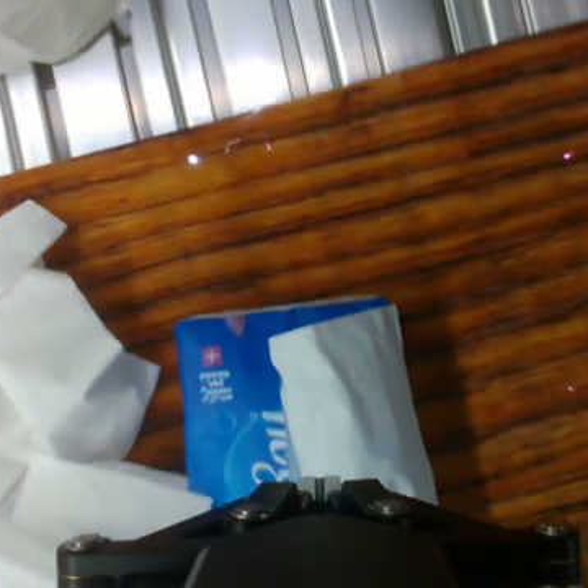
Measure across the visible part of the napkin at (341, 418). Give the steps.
Actual size ≈ 5.4 cm
Endpoints: (290, 430), (412, 404)
Size in the image = sqrt((412 - 290)^2 + (430 - 404)^2) = 125 px
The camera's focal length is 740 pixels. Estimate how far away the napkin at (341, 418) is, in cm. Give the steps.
Distance from the camera = focal length * actual size / size in the image = 740 * 5.4 / 125 = 32.0 cm
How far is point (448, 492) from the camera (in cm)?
36.1
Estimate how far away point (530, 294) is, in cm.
36.9
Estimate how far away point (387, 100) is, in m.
0.37
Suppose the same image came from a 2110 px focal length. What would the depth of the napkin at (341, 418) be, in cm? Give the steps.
Distance from the camera = focal length * actual size / size in the image = 2110 * 5.4 / 125 = 91.2 cm
